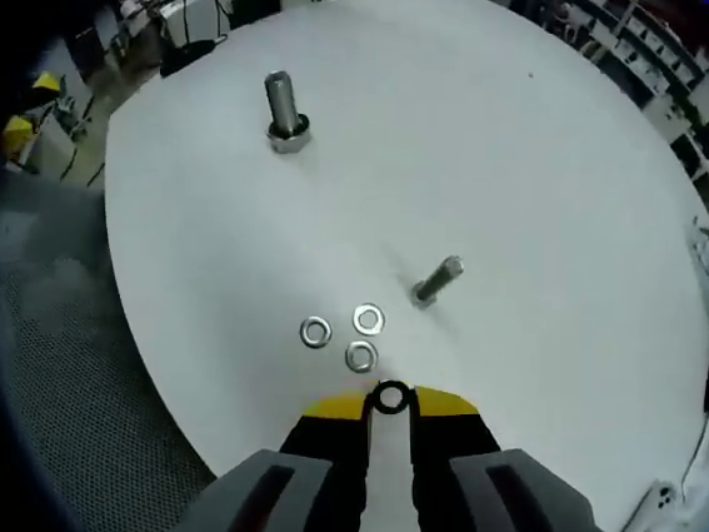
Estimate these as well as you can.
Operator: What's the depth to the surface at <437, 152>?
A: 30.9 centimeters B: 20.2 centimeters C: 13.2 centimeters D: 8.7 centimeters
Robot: B
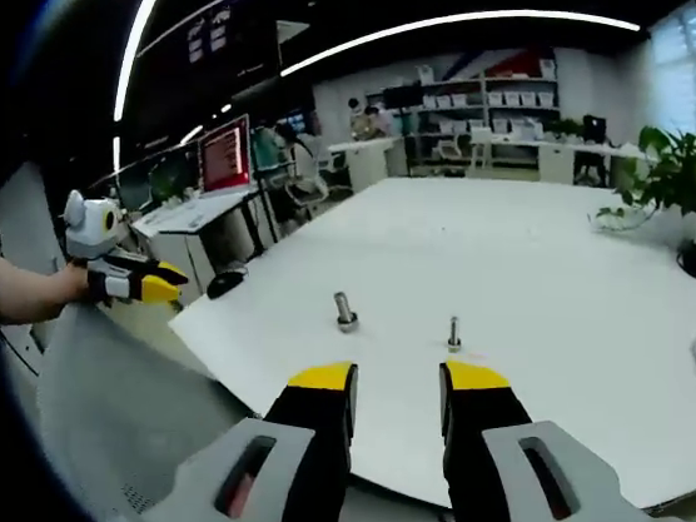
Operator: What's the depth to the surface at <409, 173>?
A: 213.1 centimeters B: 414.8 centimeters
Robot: B
